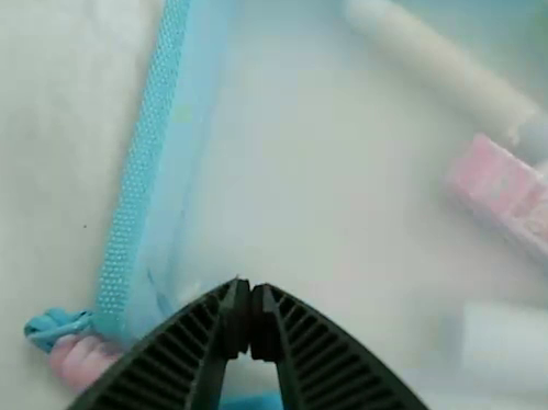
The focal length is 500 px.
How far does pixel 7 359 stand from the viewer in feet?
0.613

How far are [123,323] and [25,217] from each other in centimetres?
6.2

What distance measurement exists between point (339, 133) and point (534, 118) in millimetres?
71

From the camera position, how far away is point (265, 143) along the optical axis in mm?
198

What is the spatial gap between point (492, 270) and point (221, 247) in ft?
0.325

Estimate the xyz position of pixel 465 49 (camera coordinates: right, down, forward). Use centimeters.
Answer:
(7.3, -5.9, 19.5)

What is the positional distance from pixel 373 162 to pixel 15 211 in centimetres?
14.2

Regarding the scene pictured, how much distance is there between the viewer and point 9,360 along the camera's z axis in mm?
187

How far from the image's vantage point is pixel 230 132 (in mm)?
200

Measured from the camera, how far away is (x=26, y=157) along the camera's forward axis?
7.96 inches

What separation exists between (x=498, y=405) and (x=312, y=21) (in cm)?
15.6

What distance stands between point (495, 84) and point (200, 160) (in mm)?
116

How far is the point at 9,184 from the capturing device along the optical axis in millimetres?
200

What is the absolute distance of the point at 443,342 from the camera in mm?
175

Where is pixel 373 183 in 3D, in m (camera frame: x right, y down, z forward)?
(0.038, -0.008, 0.190)

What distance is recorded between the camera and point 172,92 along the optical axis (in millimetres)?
199

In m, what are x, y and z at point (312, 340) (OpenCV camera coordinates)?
(0.008, 0.030, 0.109)

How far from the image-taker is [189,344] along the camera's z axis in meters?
0.108
